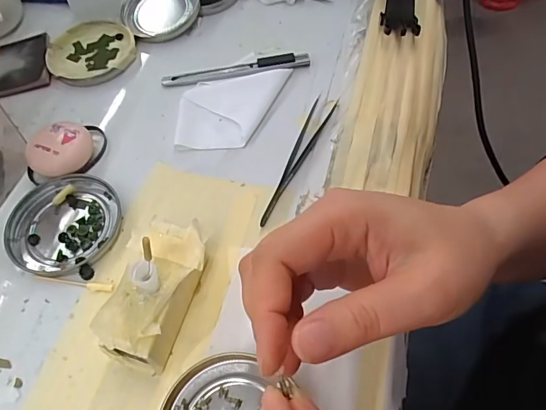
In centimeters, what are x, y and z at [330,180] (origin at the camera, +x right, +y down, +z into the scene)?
(4.1, -1.7, 31.6)

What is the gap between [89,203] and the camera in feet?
1.034

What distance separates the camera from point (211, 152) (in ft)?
1.103

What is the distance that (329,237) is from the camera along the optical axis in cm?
17.9

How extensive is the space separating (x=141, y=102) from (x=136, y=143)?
0.044 metres

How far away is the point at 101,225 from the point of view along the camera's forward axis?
305 mm

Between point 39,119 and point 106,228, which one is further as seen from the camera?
point 39,119

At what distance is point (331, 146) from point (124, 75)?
0.643 feet

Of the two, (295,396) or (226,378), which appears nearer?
(295,396)

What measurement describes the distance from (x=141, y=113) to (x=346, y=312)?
26.7 centimetres

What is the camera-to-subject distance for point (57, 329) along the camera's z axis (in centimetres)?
26.6

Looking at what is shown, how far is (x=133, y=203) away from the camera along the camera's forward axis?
31.5 cm

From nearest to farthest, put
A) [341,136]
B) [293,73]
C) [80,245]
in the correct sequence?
[80,245], [341,136], [293,73]

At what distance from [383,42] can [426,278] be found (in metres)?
0.261

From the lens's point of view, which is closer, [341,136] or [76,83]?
[341,136]

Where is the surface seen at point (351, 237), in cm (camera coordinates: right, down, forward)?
(3.2, 1.3, 18.2)

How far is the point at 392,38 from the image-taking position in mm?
369

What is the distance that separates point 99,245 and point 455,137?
3.874 ft

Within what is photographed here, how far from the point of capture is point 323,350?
0.520 ft

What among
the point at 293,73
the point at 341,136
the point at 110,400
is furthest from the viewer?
the point at 293,73

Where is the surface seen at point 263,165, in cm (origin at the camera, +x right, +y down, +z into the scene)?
(-0.7, -2.9, 32.5)

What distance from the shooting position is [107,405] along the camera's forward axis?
241 mm

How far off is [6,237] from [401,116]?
299mm
